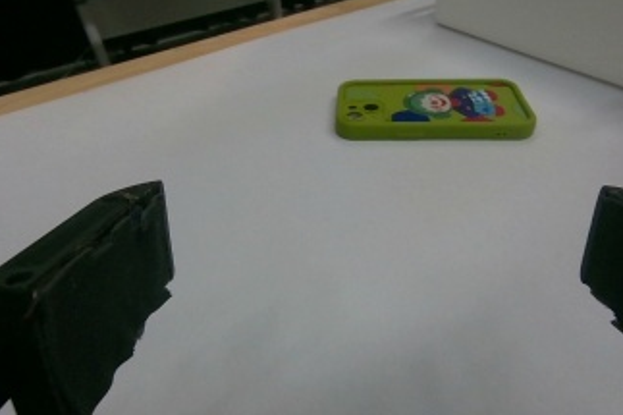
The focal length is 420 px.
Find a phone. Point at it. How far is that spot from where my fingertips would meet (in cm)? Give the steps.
Where the fingertips would meet: pixel (373, 211), depth ≈ 11.4 cm
Phone: pixel (398, 109), depth ≈ 32.9 cm
Forward = object depth - fingertip depth = 32.9 - 11.4 = 21.5 cm
Right of the fingertips ≈ 3.8 cm
Down from the fingertips ≈ -6.6 cm
Distance = sqrt(forward^2 + right^2 + down^2) = sqrt(21.5^2 + 3.8^2 + (-6.6)^2) = 22.8 cm
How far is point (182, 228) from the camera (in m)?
0.25
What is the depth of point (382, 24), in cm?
50.2
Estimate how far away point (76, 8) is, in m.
1.45
